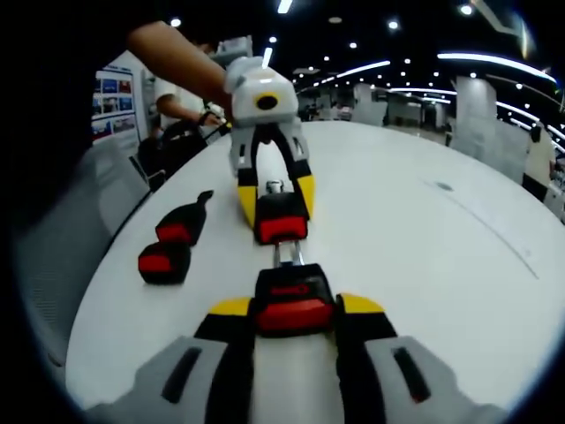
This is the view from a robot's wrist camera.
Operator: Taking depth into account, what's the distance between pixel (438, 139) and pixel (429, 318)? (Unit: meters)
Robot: ~5.873 m
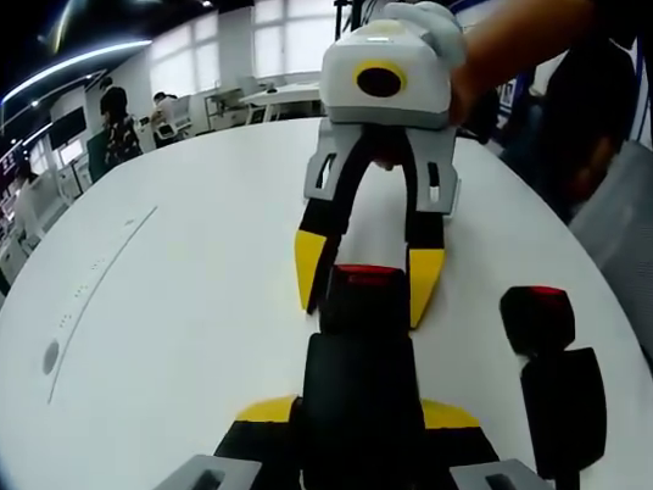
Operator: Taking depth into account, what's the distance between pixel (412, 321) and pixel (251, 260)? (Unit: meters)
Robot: ~0.136 m
